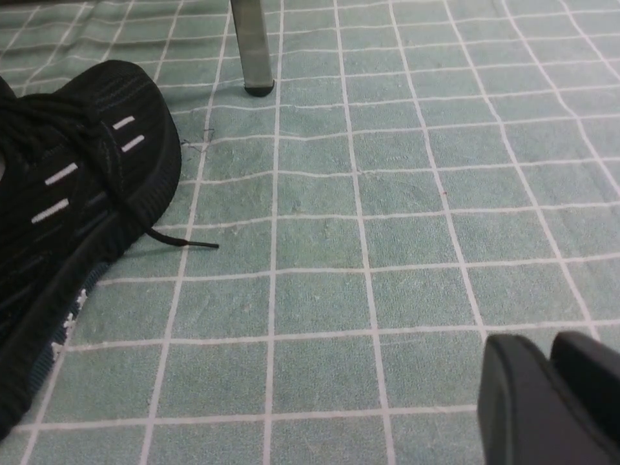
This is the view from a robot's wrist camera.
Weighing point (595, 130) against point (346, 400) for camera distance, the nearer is point (346, 400).
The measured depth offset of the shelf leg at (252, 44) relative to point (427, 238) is nine centimetres.
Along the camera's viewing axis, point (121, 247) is thirty centimetres out.
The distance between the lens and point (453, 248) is thirty centimetres.
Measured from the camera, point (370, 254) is thirty centimetres away.
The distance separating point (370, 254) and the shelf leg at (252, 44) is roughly eighteen centimetres.
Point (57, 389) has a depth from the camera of twenty-six centimetres.
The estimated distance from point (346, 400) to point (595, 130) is twenty-five centimetres.
